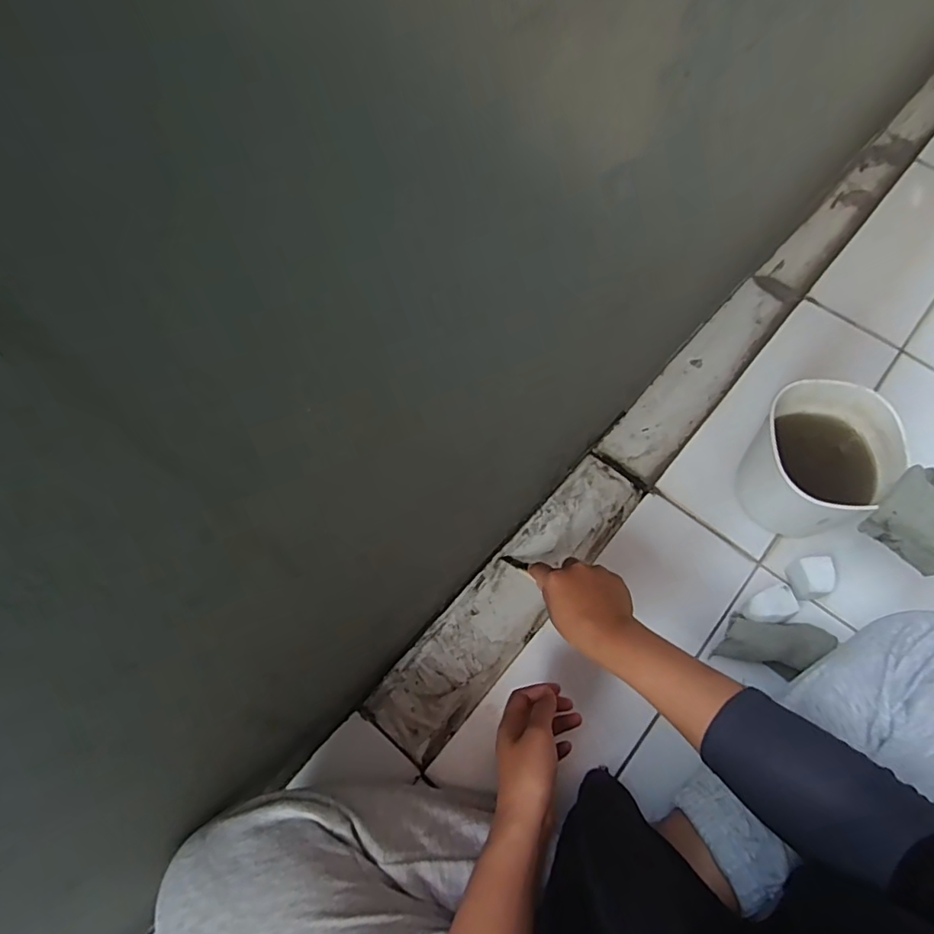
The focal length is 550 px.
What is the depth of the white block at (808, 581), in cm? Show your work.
Endpoints: (786, 576), (837, 576)
Real size ≈ 5.6 cm
Apparent size = 837 - 786 = 51 px
Distance = focal length * real size / apparent size = 550 * 5.6 / 51 = 60.4 cm
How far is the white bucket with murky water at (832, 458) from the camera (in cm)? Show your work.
Endpoints: (738, 466), (908, 465)
Real size ≈ 18.8 cm
Apparent size = sqrt((908 - 738)^2 + (466 - 465)^2) = 170 px
Distance = focal length * real size / apparent size = 550 * 18.8 / 170 = 60.8 cm
